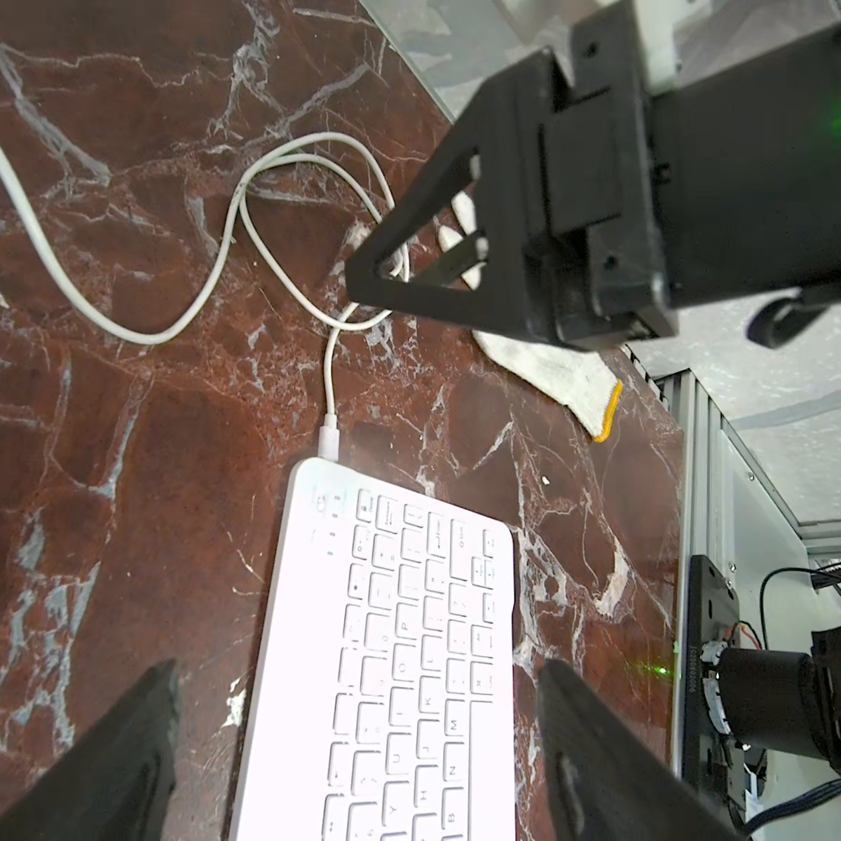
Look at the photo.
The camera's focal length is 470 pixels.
How far ahead of the fingertips, along the gripper's axis, is the white wireless keyboard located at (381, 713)? Answer: Approximately 69 mm.
Can you confirm the white wireless keyboard lies to the right of the end effector? Answer yes or no. Answer: Yes.
